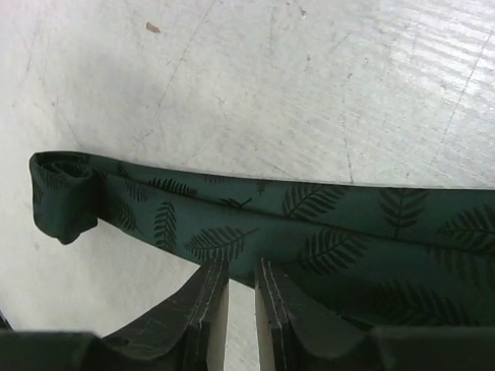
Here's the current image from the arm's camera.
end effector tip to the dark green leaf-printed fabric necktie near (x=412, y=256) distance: 62 millimeters.
